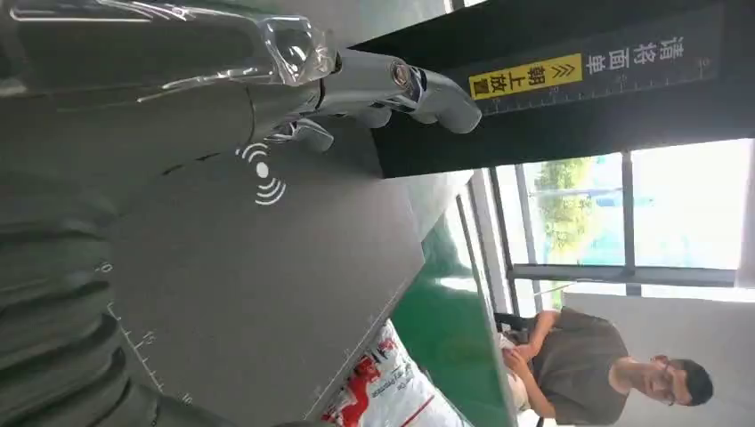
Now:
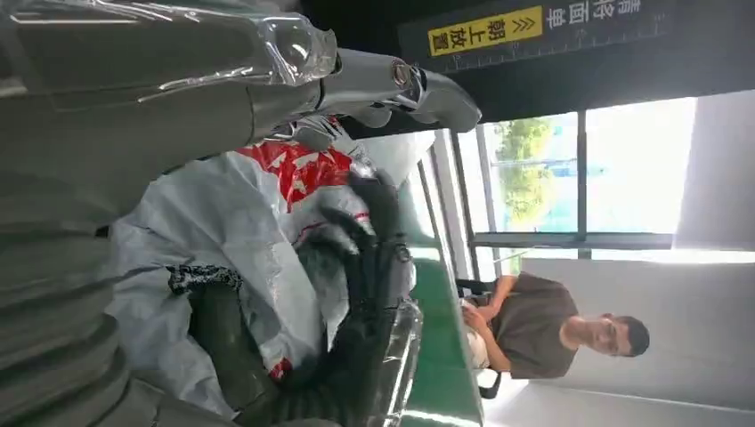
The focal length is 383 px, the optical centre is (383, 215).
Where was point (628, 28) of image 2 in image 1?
[671, 72]
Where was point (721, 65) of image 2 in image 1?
out of view
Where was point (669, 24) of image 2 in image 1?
[715, 68]
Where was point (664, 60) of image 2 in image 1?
[711, 102]
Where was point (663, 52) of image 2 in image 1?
[710, 96]
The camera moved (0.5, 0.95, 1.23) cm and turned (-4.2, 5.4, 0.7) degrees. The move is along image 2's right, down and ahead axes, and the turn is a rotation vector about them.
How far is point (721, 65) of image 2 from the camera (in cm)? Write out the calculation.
Match in image 1: out of view, so can't triangulate
Depth ≈ 28.0 cm
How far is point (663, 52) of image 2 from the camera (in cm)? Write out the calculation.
Match in image 1: (710, 96)
Lens distortion: small
Without the rotation = (710, 96) rotated by (4.2, -5.4, -0.7) degrees = (658, 71)
Parallax in y = 71 - 52 = 19 px
Pixels from centre = 71 - 215 = -144 px
Depth = (focal length * move down - pixels from centre * move ahead) / parallax = (383 * 0.95 - (-144) * 1.23) / 19 = (363.85 - (-177.12)) / 19 = 540.97 / 19 = 28.5 cm
